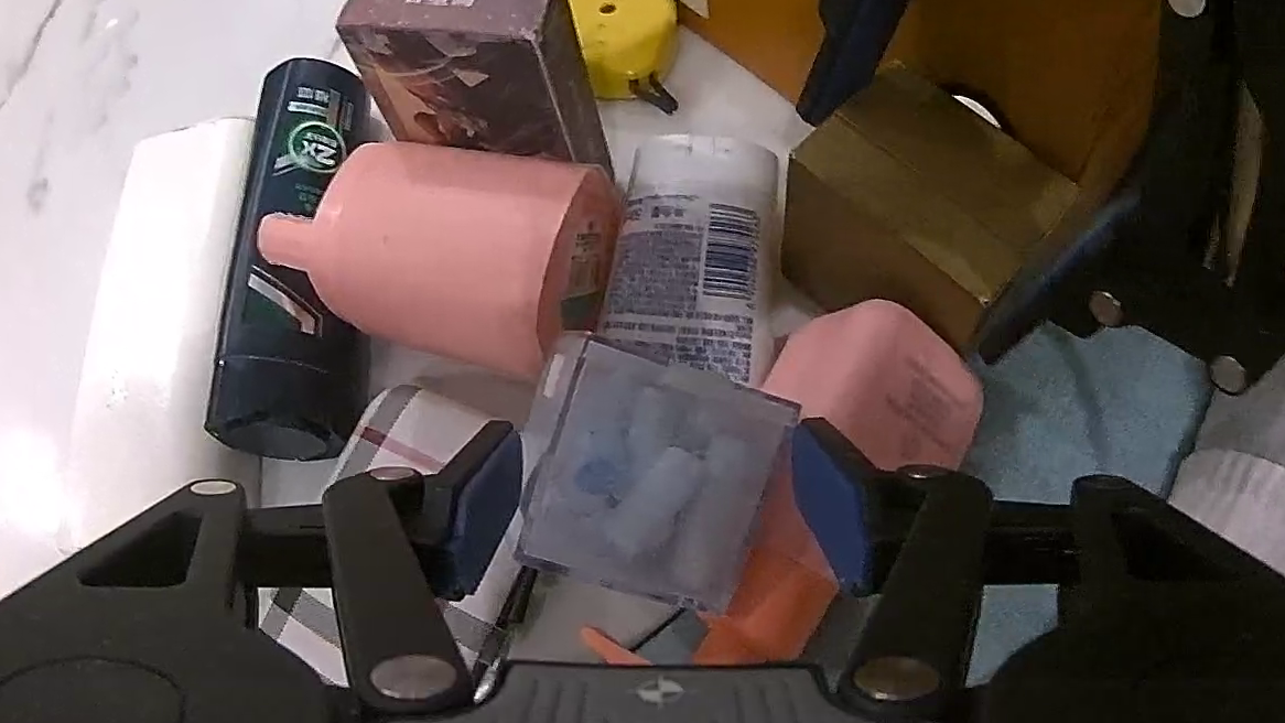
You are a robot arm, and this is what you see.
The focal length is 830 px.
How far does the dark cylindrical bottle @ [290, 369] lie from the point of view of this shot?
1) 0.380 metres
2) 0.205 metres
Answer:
2
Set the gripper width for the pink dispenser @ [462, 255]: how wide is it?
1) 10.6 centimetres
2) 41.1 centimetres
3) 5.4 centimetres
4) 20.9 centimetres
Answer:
3
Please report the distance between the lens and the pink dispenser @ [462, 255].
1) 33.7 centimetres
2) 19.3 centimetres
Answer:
2
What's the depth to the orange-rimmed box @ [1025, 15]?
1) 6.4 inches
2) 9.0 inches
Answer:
1
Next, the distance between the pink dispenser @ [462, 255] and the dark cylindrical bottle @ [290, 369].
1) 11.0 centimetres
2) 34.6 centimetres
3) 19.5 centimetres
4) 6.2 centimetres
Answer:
4
